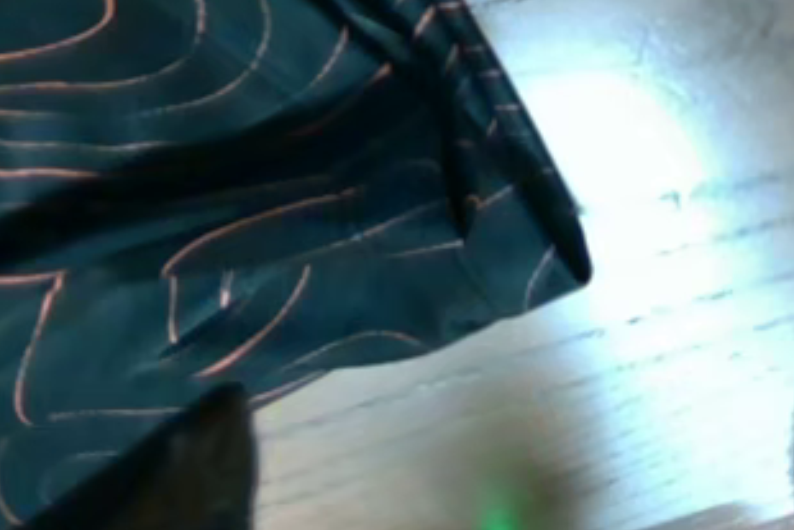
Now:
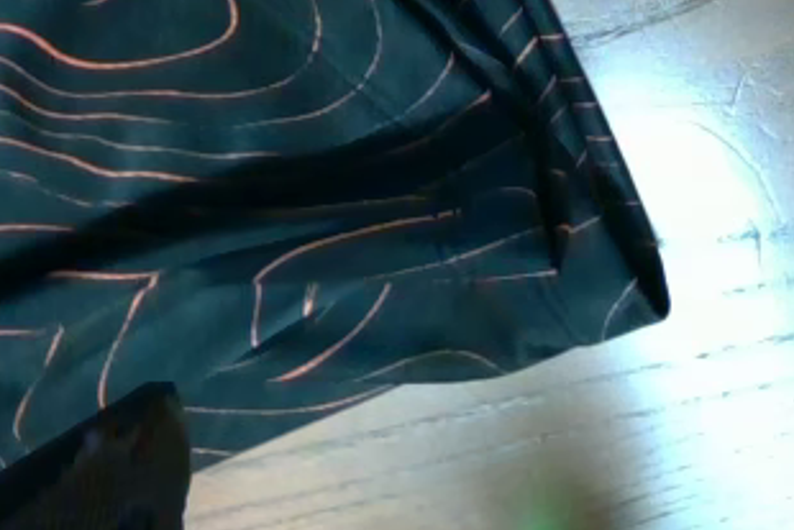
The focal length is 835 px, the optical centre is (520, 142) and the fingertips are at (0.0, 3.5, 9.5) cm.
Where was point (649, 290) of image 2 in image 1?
[568, 257]
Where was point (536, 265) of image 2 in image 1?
[442, 236]
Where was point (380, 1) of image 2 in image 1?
out of view
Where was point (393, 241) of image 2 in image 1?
[295, 223]
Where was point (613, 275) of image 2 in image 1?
[531, 244]
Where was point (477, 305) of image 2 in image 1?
[397, 284]
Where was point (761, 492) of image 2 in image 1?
[705, 452]
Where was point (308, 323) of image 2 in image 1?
[228, 314]
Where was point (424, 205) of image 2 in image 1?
[328, 184]
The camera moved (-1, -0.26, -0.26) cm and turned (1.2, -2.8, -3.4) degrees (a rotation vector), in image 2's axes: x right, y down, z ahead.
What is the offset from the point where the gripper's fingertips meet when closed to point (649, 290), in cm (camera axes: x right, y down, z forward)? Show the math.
Match in image 1: (568, 257)
Lens distortion: small
Corrected for the turn = (568, 257) rotated by (-1.2, 2.8, 3.4) degrees = (602, 279)
Disparity in x = 602 - 649 = -47 px
Pixels from centre = 602 - 520 = 82 px
Depth = (focal length · move right - pixels from centre · move ahead) / disparity = (835 · (-1) - 82 · (-0.26)) / (-47) = (-835 - (-21.32)) / (-47) = -813.68 / (-47) = 17.3 cm
Right of the camera = (x - centre x) · depth / focal length = (649 - 520) · 17.3 / 835 = 2.7 cm
Down from the camera = (y - centre y) · depth / focal length = (290 - 142) · 17.3 / 835 = 3.1 cm
Offset = (right, down, depth) - fingertips = (2.7, 3.1, 17.3) - (0.0, 3.5, 9.5) = (2.7, -0.4, 7.8) cm
If I closed now, would that point be between the fingertips? no
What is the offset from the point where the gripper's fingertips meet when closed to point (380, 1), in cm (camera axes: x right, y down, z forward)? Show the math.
Match in image 1: out of view, so can't triangulate
Depth ≈ 14.5 cm
Right of the camera = (x - centre x) · depth / focal length = (380 - 520) · 14.5 / 835 = -2.4 cm
Down from the camera = (y - centre y) · depth / focal length = (1 - 142) · 14.5 / 835 = -2.4 cm
Offset = (right, down, depth) - fingertips = (-2.4, -2.4, 14.5) - (0.0, 3.5, 9.5) = (-2.4, -5.9, 5.0) cm
If I closed now, would that point be between the fingertips? no
